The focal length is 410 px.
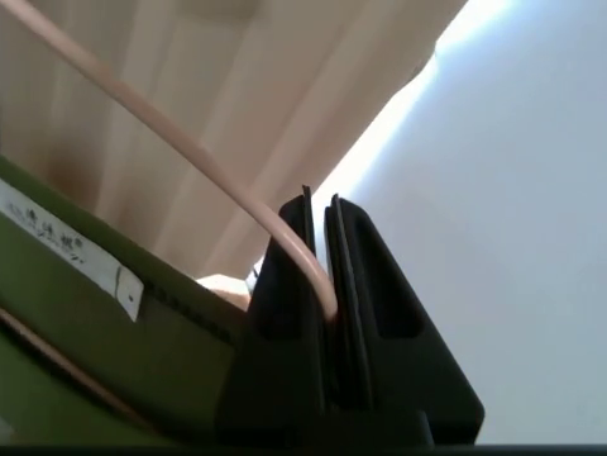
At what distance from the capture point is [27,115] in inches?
29.06

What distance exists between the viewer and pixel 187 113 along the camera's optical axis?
914 millimetres

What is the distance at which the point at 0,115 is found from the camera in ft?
2.337

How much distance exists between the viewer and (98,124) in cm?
83.2

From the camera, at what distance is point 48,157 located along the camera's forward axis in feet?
2.766

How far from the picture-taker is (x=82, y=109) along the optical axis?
787 mm

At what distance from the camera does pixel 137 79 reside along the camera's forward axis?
2.588 feet

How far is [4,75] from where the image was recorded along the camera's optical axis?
2.146ft

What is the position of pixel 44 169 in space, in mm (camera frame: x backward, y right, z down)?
(-865, -559, -127)

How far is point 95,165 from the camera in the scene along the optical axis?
3.048ft
